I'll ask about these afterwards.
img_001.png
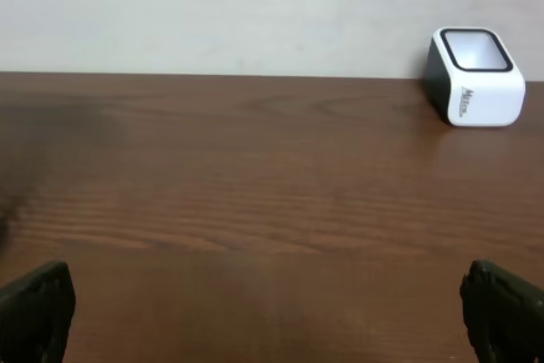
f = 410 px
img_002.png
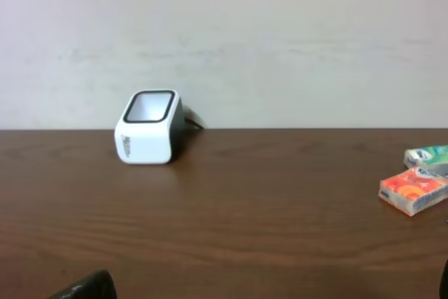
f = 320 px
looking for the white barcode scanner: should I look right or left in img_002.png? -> left
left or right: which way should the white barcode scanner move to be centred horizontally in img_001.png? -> left
